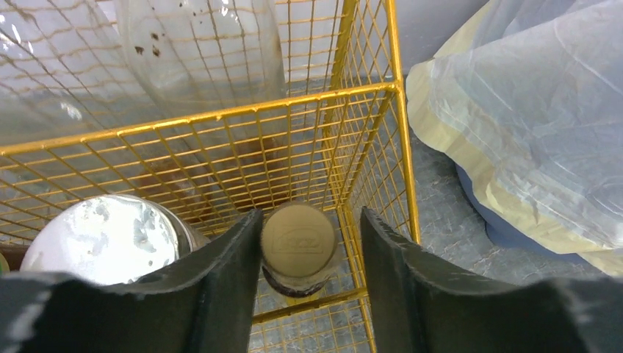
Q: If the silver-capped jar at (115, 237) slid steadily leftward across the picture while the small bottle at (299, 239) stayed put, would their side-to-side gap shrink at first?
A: no
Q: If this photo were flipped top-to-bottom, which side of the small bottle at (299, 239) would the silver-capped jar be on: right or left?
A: left
